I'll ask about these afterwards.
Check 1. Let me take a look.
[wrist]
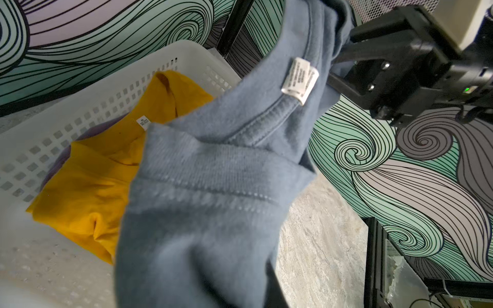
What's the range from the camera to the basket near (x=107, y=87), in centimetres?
19.6

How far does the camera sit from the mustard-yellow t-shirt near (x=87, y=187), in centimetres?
19.1

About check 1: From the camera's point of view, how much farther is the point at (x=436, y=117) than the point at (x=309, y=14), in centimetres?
25.2

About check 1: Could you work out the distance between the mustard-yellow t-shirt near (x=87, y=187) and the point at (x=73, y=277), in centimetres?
10.1

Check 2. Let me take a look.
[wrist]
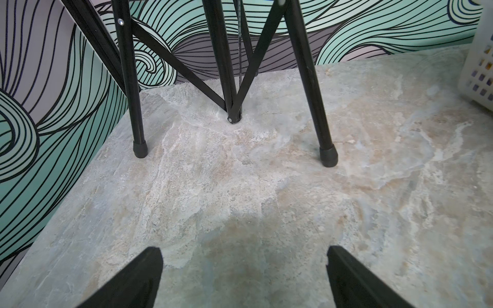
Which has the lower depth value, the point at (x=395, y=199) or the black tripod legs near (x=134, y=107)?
point at (x=395, y=199)

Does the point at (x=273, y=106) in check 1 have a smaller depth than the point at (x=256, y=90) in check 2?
yes

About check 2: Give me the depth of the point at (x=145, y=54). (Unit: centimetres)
37.6

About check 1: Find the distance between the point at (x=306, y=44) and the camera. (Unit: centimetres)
11.9

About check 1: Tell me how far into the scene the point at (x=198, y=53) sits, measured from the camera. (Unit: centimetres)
30.6

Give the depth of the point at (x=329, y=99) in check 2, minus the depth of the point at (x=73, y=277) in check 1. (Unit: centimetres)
9.0

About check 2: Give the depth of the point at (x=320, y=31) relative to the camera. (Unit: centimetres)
34.7

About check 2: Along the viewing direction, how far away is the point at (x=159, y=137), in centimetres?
28.9

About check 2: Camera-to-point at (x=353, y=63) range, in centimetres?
36.0

